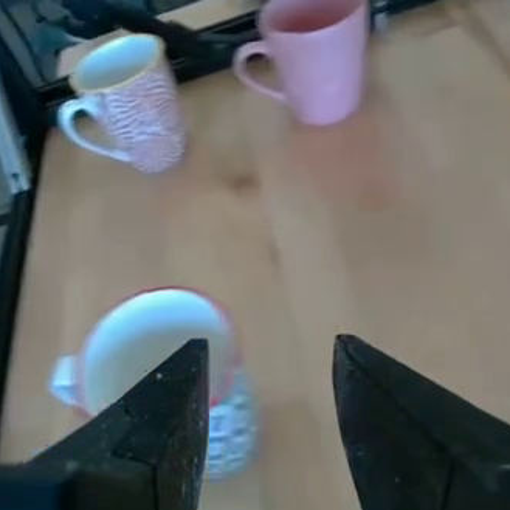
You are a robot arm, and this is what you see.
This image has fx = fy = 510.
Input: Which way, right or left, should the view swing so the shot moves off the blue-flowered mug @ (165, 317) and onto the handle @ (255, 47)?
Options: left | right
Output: right
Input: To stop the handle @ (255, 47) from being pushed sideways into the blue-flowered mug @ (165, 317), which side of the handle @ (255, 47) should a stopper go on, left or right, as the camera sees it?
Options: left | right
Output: left
